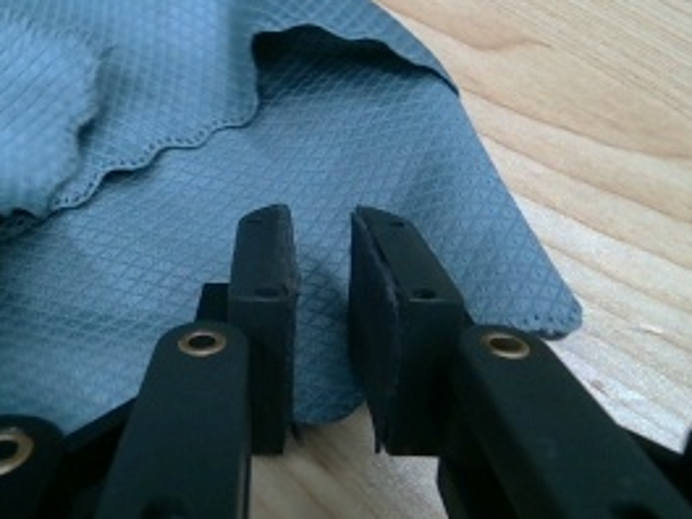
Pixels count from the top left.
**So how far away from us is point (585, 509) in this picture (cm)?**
5.0

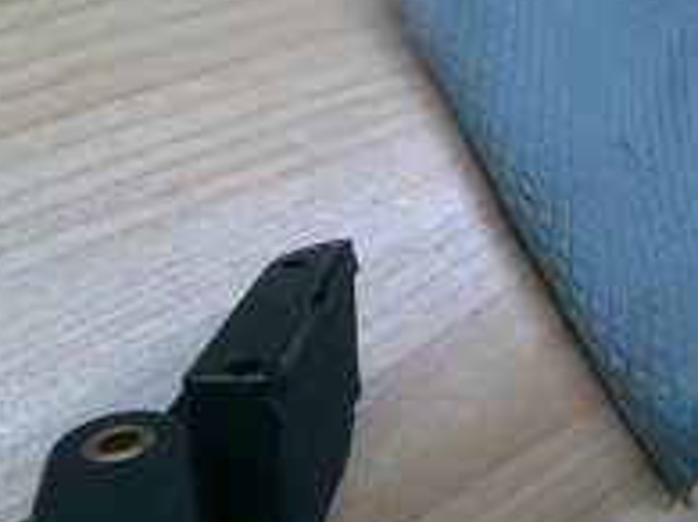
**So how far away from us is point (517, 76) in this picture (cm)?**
14.0

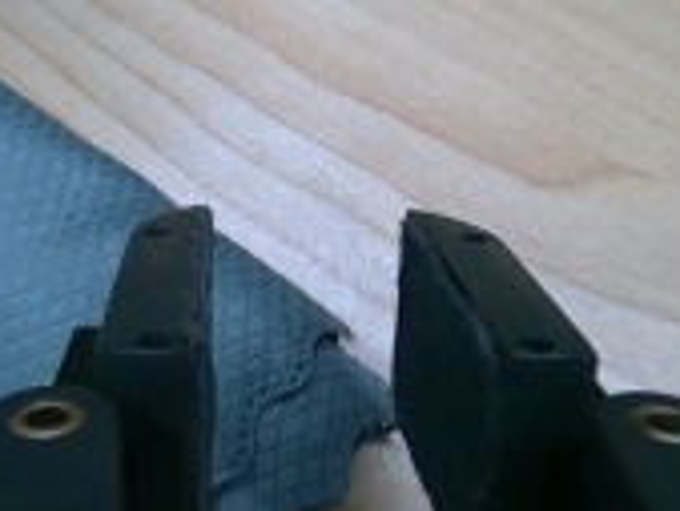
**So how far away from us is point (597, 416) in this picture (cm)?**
7.4

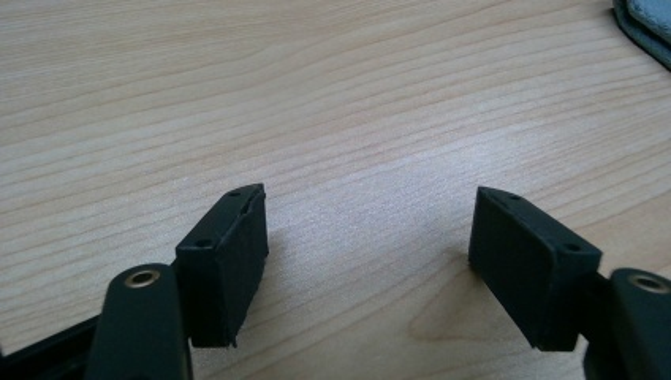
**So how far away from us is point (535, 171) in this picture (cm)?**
12.3

